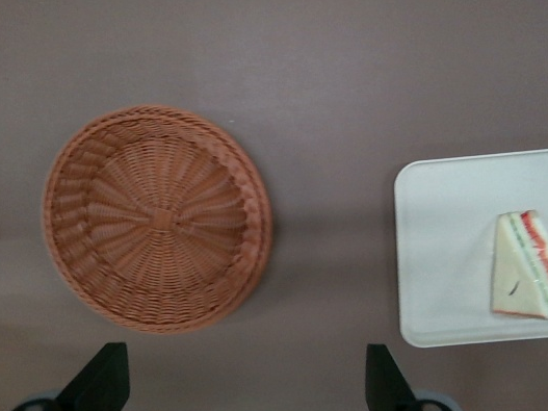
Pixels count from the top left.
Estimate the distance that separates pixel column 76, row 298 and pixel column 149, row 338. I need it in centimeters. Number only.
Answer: 12.1
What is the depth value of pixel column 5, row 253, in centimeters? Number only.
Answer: 58.3
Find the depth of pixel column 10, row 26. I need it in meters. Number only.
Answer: 0.534
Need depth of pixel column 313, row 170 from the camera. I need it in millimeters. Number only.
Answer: 543
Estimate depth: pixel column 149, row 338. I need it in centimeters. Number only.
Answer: 59.2
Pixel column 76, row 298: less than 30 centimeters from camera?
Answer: no
